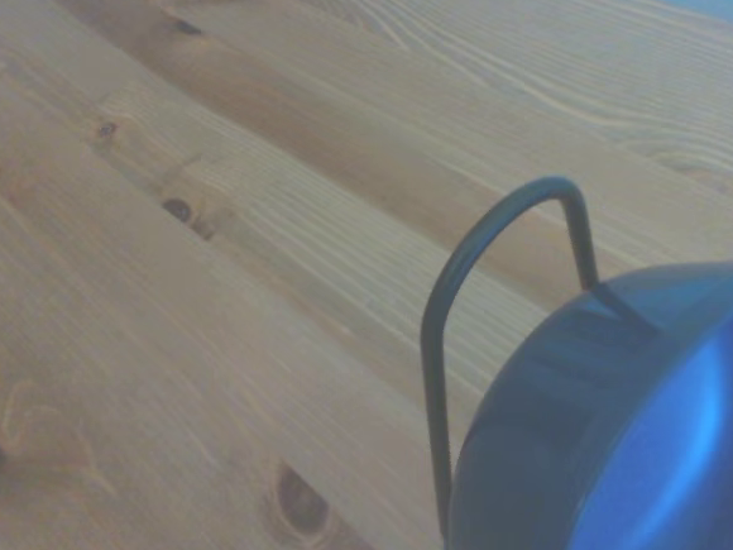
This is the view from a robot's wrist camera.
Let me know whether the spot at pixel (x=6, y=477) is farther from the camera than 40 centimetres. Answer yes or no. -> no
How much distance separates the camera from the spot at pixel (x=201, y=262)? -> 34.1 centimetres
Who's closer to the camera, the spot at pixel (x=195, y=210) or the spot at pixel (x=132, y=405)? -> the spot at pixel (x=132, y=405)
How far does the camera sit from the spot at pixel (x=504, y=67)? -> 36.9 centimetres
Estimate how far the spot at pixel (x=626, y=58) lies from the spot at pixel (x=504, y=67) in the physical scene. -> 5.4 centimetres
